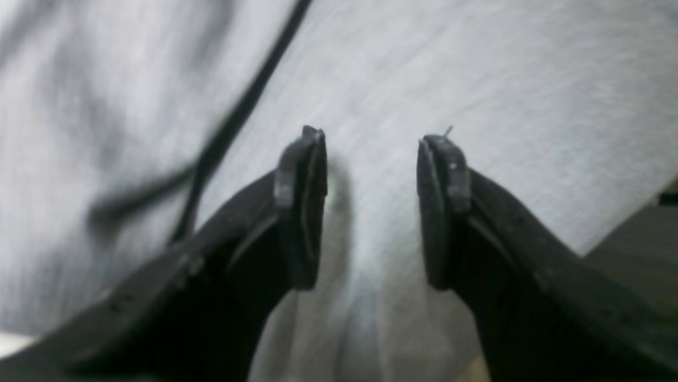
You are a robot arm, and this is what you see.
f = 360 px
The surface at (658, 43) lies at roughly 16.8 cm from the camera.
From the lens, the surface at (538, 40) is about 16.4 cm away.
The surface at (330, 286) lies at roughly 15.3 cm from the camera.
The surface at (220, 7) appears at a camera distance of 14.7 cm.
The vector from the surface at (503, 173) to the surface at (330, 286) has a length of 9.5 cm.
The distance from the camera to the surface at (503, 173) comes out to 16.0 cm.
From where the picture was taken, the surface at (29, 121) is about 14.3 cm away.
